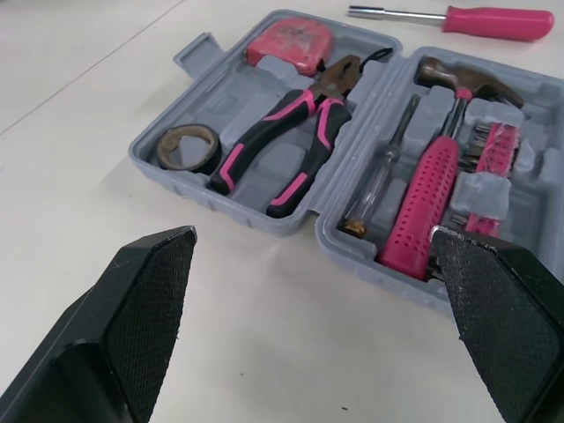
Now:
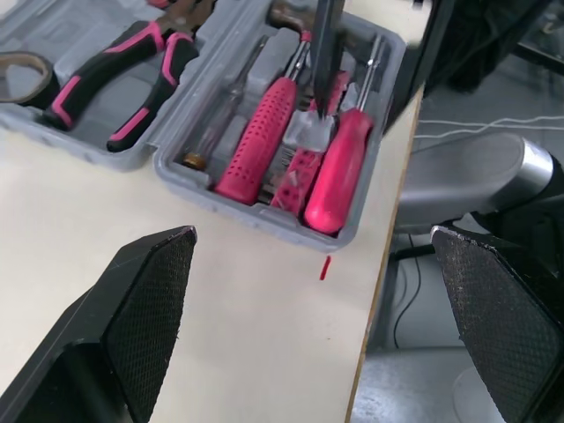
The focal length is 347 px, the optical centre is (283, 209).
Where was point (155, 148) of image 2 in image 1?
[317, 214]
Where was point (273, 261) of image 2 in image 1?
[451, 349]
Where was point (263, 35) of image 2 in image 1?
[414, 95]
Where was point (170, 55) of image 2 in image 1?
[325, 120]
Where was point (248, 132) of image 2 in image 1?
[411, 196]
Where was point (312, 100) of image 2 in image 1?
[479, 161]
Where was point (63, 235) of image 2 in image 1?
[225, 302]
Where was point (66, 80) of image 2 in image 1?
[230, 148]
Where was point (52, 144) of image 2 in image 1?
[215, 208]
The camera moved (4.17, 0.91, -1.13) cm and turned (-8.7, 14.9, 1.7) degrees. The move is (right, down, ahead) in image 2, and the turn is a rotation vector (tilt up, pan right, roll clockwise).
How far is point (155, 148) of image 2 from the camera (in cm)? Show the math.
In image 1: (317, 214)
Lens distortion: small
Without the rotation = (317, 214) rotated by (8.7, -14.9, -1.7) degrees = (225, 161)
Disparity in x = 225 - 155 = 70 px
Pixels from centre = 225 - 283 = -58 px
Depth = (focal length · move right - pixels from centre · move ahead) / disparity = (347 · 4.17 - (-58) · (-1.13)) / 70 = (1446.99 - 65.54) / 70 = 1381.45 / 70 = 19.7 cm
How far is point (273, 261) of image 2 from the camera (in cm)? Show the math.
In image 1: (451, 349)
Lens distortion: small
Without the rotation = (451, 349) rotated by (8.7, -14.9, -1.7) degrees = (348, 279)
Disparity in x = 348 - 273 = 75 px
Pixels from centre = 348 - 283 = 65 px
Depth = (focal length · move right - pixels from centre · move ahead) / disparity = (347 · 4.17 - 65 · (-1.13)) / 75 = (1446.99 - (-73.45)) / 75 = 1520.44 / 75 = 20.3 cm
